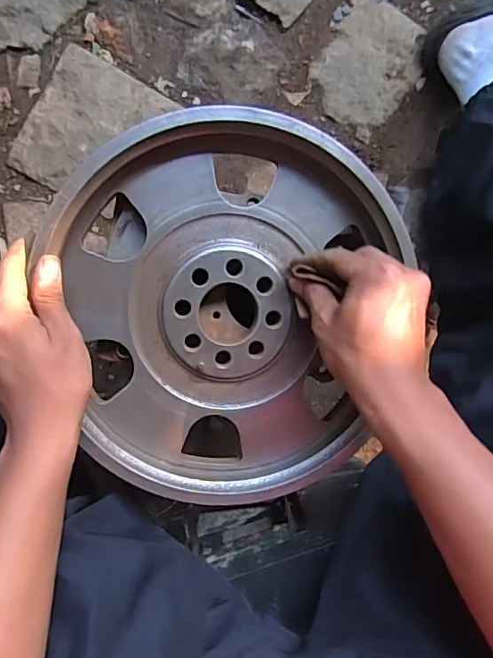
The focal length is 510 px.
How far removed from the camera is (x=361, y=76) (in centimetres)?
70.7

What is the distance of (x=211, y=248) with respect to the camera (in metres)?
0.42

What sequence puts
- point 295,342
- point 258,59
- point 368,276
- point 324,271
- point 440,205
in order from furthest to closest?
point 258,59 > point 440,205 > point 295,342 > point 324,271 > point 368,276

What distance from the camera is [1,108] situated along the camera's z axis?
67.0cm

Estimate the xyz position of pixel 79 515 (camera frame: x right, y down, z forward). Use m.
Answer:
(-0.132, 0.147, 0.395)

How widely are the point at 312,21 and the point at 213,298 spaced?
1.569 ft

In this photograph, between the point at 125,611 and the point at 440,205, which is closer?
the point at 125,611

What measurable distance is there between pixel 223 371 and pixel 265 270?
0.09 m

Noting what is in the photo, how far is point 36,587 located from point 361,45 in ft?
2.40

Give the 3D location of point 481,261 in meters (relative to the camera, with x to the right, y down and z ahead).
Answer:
(0.242, -0.069, 0.528)

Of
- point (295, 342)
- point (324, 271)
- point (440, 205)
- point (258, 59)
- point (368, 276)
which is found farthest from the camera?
point (258, 59)

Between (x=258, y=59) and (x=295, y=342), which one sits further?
(x=258, y=59)

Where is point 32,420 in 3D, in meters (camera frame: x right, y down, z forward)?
(-0.147, 0.063, 0.345)

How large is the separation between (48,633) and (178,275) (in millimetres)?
271

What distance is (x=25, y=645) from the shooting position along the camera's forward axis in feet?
0.98

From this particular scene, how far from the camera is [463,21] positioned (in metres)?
0.65

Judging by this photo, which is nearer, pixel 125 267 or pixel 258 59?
pixel 125 267

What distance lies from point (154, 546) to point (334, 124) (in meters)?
0.59

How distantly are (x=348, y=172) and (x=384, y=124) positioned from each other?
0.36m

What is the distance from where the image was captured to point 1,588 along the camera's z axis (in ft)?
0.99

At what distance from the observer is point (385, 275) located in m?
0.35

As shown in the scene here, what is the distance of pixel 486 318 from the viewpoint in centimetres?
51.0

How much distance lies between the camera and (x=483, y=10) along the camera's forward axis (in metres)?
0.63
